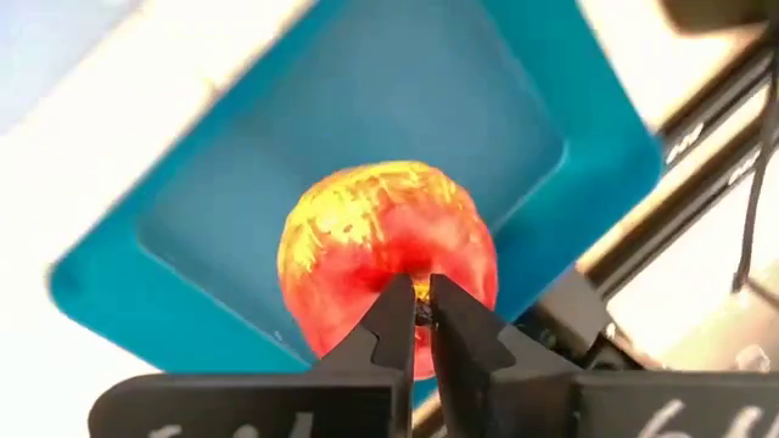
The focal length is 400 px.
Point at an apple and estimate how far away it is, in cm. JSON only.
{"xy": [388, 263], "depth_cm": 10.9}
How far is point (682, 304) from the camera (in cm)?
33.5
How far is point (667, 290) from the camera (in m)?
0.324
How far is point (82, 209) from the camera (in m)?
0.216
